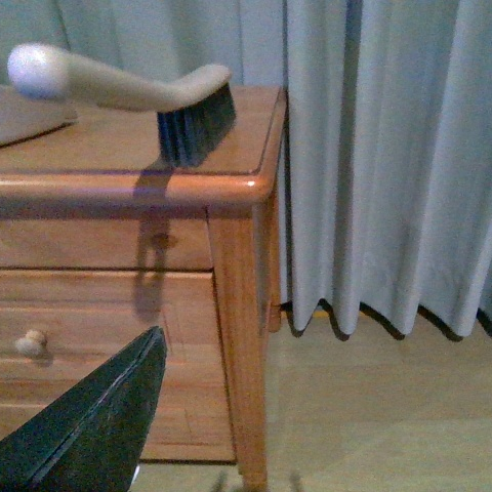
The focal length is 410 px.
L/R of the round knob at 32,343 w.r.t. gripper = left
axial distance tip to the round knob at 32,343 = 23.5 centimetres
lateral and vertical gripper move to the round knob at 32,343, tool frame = left by 27.9 centimetres, down by 22.1 centimetres
